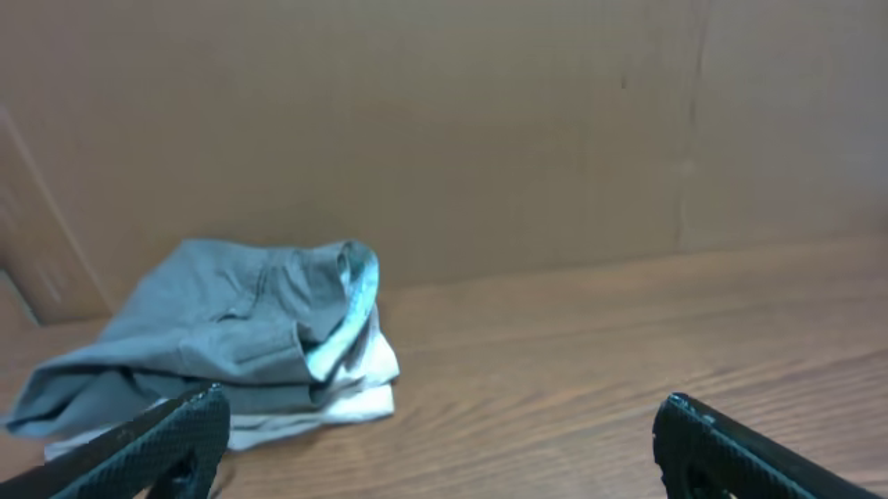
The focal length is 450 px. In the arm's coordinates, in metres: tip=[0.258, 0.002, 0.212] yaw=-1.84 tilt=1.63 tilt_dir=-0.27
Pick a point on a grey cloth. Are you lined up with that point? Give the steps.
Grey cloth: at (279, 291)
Going straight down, the gripper lands: below the image
Error right in the image ≈ -0.190 m
Error up in the image ≈ 0.353 m
Image right, in the arm's axes = (cos(yaw), sin(yaw)) = (cos(-1.84), sin(-1.84)) = (-0.266, -0.964)
Image up, in the arm's axes = (-sin(yaw), cos(yaw)) = (0.964, -0.266)
Move = error right · image right + error up · image up = -0.190 · (-0.266, -0.964) + 0.353 · (0.964, -0.266) = (0.391, 0.089) m
New position = tip + move = (0.258, 0.002) + (0.391, 0.089) = (0.649, 0.091) m
Length of the move = √(0.391² + 0.089²) = 0.401 m
Lined up (within 0.02 m)? 0.401 ≥ 0.02, so no
